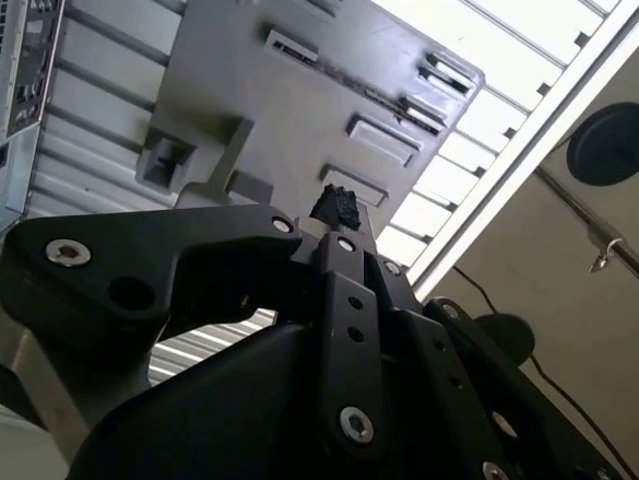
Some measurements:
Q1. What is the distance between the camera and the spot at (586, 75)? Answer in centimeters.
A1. approximately 32.7 centimeters

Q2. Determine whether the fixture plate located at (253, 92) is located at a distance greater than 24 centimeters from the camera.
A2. yes

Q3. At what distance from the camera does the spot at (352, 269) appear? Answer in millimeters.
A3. approximately 109 millimeters

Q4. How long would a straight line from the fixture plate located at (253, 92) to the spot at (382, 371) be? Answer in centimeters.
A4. approximately 28.6 centimeters

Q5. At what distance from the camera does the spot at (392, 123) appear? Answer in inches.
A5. approximately 13.2 inches

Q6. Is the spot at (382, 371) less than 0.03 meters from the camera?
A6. no

